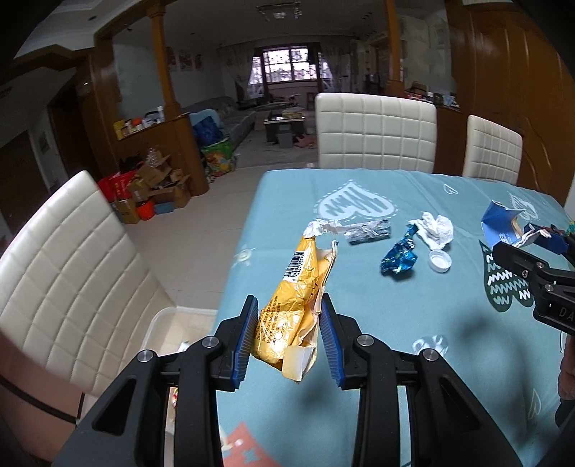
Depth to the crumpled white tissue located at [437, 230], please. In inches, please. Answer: Maybe 12.2in.
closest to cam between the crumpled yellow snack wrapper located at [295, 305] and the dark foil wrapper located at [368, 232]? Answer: The crumpled yellow snack wrapper is the nearer one.
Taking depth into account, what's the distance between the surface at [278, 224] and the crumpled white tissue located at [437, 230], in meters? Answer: Best guess: 0.281m.
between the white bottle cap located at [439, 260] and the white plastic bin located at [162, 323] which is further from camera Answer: The white plastic bin is further.
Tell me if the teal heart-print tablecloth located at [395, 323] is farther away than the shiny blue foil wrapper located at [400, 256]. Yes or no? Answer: No
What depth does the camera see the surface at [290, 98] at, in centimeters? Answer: The surface at [290, 98] sits about 470.3cm away.
